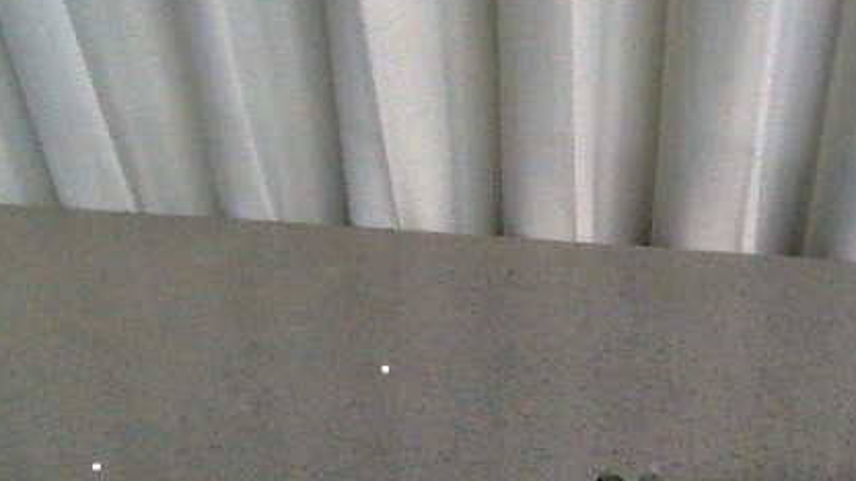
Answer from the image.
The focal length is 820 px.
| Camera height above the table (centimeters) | 30.8 |
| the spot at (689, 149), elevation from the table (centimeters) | 9.5 |
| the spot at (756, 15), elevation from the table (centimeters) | 20.0 |
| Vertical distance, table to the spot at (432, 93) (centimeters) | 13.2 |
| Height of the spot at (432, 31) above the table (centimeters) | 17.9 |
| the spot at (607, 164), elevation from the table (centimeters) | 7.2 |
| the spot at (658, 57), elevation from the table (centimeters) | 16.2 |
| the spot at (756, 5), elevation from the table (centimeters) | 20.7 |
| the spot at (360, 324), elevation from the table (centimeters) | 0.0 |
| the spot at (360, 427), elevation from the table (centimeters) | 0.0 |
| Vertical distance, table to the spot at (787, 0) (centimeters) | 20.8 |
